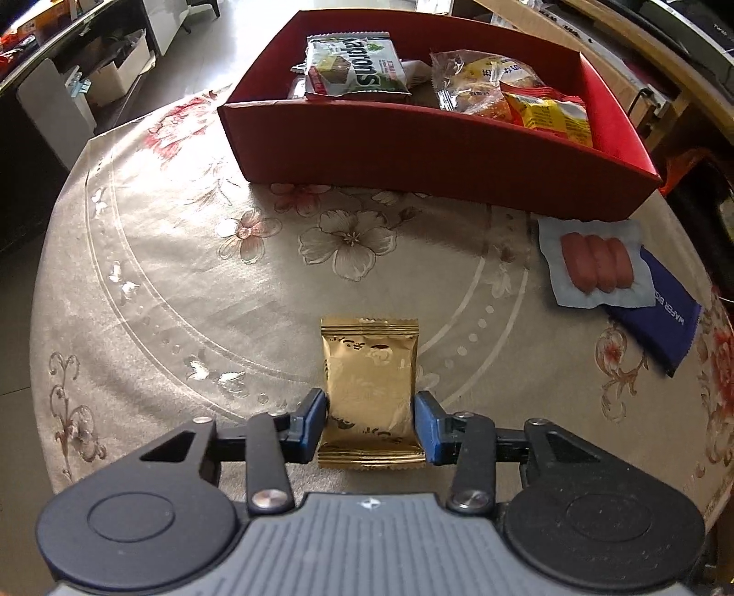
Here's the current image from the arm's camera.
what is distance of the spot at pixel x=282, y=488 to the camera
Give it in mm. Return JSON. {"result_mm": 65}
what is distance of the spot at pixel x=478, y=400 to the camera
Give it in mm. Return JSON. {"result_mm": 166}
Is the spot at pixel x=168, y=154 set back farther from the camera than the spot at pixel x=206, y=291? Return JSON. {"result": true}
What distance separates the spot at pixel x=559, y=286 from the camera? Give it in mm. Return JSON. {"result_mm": 181}
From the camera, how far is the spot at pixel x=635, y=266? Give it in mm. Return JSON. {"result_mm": 179}
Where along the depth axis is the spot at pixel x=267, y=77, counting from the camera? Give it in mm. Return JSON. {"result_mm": 185}
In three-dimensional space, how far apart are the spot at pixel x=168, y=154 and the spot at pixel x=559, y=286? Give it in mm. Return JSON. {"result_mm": 304}
